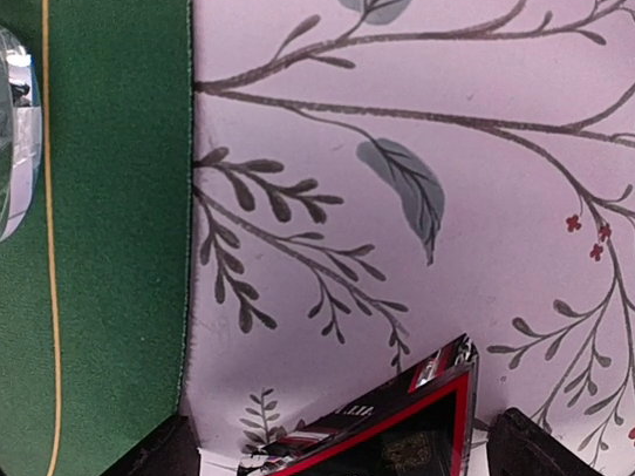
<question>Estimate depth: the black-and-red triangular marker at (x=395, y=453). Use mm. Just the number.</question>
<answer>86</answer>
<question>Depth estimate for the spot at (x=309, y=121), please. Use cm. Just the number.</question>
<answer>7.4</answer>
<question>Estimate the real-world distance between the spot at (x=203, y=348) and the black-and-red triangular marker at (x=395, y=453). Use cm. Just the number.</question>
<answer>5.2</answer>
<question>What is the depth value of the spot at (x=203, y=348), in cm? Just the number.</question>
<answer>8.8</answer>
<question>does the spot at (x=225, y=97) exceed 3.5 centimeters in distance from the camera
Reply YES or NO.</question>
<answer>YES</answer>
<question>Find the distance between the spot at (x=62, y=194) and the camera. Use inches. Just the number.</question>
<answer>3.0</answer>
